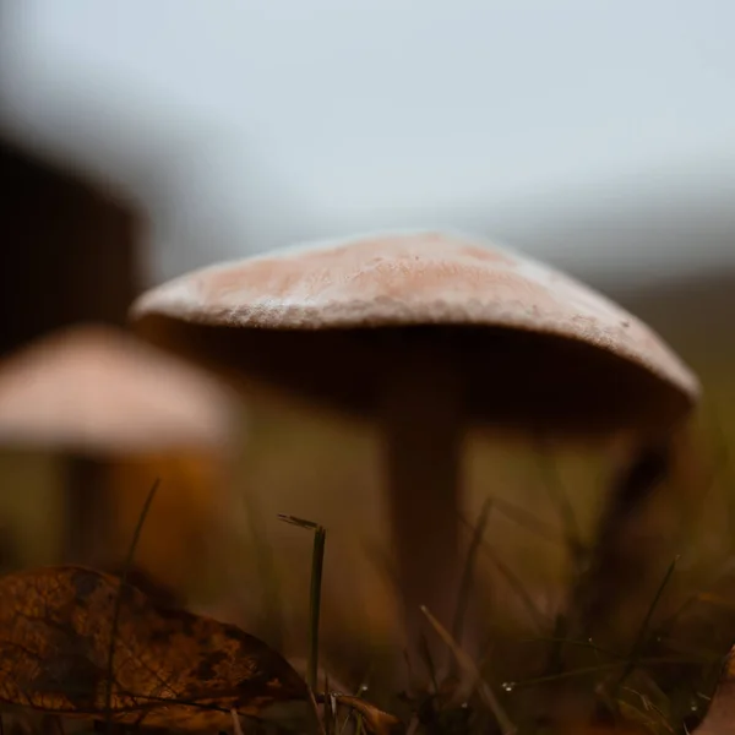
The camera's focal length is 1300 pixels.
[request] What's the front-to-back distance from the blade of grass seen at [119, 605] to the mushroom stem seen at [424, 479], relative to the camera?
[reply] approx. 55 mm
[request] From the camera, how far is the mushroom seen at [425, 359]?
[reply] approx. 211 mm
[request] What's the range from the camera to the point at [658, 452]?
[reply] approx. 243 mm
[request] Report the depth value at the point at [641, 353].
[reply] approx. 175 mm
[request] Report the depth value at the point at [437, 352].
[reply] approx. 211 mm
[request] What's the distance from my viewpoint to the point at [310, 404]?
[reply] approx. 268 mm
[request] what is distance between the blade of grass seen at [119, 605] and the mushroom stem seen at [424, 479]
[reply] approx. 68 mm
